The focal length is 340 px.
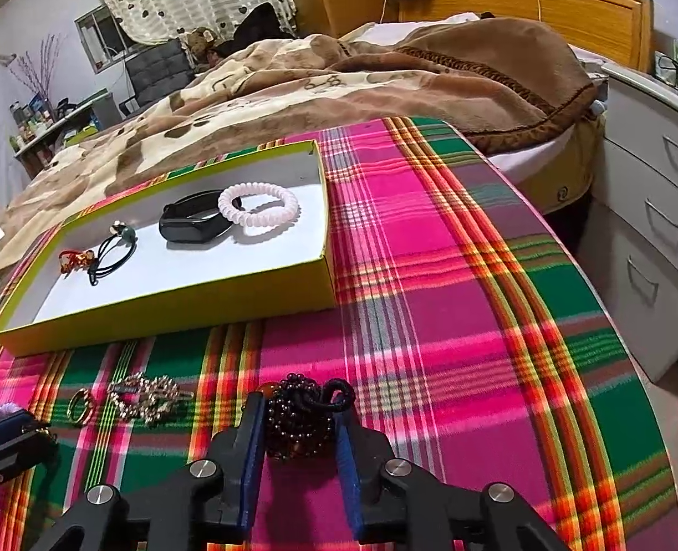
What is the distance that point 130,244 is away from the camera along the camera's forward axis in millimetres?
257

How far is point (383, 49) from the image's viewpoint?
967 millimetres

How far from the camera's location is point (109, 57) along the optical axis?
1.744 m

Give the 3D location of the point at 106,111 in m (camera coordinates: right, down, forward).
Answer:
(-1.576, -1.243, 1.800)

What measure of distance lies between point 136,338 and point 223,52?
7.752ft

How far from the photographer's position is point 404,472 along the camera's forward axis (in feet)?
0.228

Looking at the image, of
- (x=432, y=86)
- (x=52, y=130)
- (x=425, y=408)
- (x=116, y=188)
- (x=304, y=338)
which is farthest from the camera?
(x=52, y=130)

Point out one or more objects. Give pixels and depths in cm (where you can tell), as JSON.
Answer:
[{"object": "red knot charm", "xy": [75, 262], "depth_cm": 25.7}, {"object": "pink coil bracelet", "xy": [259, 204]}, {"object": "black hair tie", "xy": [112, 254]}, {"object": "rhinestone clip", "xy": [147, 392], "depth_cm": 14.5}, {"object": "dark bead bracelet", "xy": [299, 412]}, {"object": "yellow-green tray", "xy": [188, 306], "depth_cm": 15.9}]

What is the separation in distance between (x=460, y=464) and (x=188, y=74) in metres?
2.580

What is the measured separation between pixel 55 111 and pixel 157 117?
1.827 meters

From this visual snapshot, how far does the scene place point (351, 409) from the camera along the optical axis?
0.102 meters

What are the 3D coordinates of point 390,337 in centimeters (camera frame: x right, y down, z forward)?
(2.3, 2.7, 15.1)

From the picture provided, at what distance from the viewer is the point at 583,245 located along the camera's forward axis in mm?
689

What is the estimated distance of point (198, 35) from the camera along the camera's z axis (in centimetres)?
179.2

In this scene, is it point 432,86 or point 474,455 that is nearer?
point 474,455

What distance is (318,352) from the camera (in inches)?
5.95

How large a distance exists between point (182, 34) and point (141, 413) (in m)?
2.660

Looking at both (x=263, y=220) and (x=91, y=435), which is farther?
(x=263, y=220)
